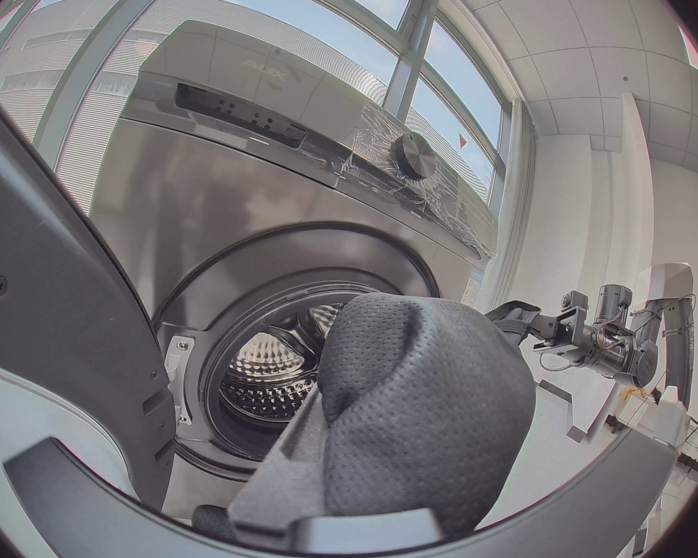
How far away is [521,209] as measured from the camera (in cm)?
168.4

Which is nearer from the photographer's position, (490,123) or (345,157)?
(345,157)

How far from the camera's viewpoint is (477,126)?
53.26 inches

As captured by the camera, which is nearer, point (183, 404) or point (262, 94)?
point (262, 94)

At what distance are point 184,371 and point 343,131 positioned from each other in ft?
0.956

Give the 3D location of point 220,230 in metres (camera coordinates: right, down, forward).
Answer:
(-0.110, -0.041, 0.157)

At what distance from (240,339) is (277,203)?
0.139 meters

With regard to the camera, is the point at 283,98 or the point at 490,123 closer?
the point at 283,98

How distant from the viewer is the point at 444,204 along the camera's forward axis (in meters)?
0.267

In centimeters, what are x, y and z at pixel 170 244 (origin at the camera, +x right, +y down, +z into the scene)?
(-14.9, -2.8, 13.9)

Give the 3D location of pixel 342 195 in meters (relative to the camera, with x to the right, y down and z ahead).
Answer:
(-0.006, -0.083, 0.200)

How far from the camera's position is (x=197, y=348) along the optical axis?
17.7 centimetres

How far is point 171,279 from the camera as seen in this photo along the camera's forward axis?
147 millimetres

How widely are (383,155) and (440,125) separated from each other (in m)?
1.511

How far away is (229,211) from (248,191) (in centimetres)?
2.4

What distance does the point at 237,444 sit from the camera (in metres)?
0.229

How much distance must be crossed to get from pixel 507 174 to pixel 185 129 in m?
2.354

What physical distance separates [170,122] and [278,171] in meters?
0.104

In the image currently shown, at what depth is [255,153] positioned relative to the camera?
0.150 meters

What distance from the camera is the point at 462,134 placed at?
4.422 ft

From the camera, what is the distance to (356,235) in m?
0.228

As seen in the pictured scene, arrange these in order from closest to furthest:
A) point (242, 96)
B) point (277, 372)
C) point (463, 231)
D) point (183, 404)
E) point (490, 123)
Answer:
point (242, 96) → point (183, 404) → point (463, 231) → point (277, 372) → point (490, 123)

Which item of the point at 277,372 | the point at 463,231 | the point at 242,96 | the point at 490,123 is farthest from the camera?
the point at 490,123
